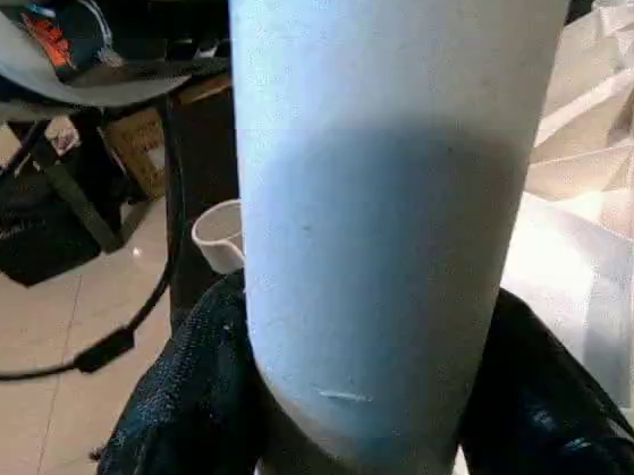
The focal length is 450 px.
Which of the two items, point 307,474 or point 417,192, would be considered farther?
point 307,474

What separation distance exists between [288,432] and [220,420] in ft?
0.048

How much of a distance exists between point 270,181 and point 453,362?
4.0 cm

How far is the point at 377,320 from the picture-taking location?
6.2cm

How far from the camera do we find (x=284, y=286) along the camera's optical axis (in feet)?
0.215

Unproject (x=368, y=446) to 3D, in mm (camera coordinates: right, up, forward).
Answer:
(8, -34, 73)

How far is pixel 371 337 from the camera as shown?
0.064 m

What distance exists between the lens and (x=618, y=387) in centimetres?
21.1

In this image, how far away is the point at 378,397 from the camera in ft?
0.224

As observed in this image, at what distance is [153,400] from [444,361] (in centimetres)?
4.4

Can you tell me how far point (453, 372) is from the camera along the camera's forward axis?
2.77 inches

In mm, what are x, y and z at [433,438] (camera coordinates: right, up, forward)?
(20, -35, 76)

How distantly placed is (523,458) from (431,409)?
0.015 m

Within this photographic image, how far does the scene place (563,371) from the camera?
0.069 metres

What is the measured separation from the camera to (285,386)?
0.238 feet

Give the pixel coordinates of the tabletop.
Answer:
[624,170]
